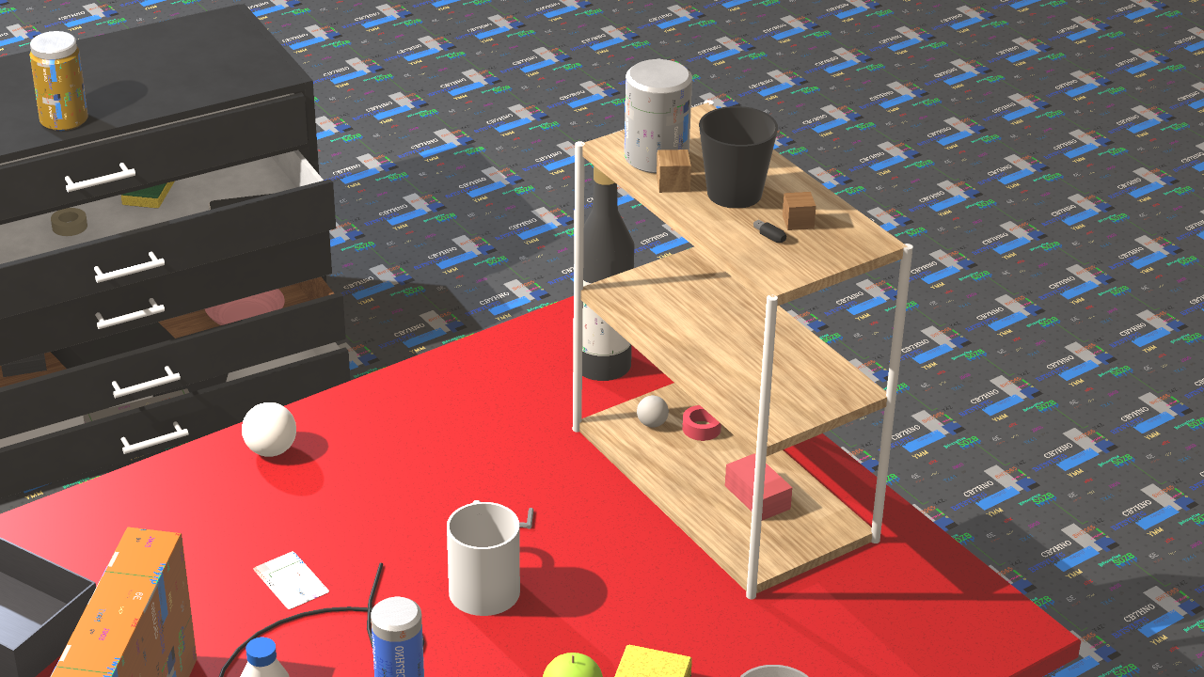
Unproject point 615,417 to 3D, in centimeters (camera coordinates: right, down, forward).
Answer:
(1.7, 10.0, 285.5)

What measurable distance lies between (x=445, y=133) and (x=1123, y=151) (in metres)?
1.384

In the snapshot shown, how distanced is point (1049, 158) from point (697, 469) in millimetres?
2053

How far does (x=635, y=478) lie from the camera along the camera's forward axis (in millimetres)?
2763

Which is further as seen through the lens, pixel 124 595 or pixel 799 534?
pixel 799 534

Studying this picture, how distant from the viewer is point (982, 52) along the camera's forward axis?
4958 mm

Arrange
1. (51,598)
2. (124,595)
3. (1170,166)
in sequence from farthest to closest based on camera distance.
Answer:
(1170,166), (51,598), (124,595)

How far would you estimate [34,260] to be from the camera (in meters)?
3.474

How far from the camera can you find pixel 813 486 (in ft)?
9.023

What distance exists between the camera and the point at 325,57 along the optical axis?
4.895 meters

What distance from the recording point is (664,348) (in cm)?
263.4

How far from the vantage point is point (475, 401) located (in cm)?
290.3

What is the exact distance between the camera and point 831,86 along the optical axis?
4.822 metres

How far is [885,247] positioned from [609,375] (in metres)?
0.592

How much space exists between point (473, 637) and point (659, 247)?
6.069 feet

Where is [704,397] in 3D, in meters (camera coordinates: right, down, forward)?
(0.115, 0.066, 2.559)

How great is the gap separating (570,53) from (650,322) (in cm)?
233.3

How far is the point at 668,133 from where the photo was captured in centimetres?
253.2

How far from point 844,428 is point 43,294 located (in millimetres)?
1341

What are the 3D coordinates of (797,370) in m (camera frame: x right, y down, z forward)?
(0.224, 0.037, 2.602)

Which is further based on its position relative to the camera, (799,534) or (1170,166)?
(1170,166)

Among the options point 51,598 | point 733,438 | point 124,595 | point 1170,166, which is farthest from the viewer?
point 1170,166
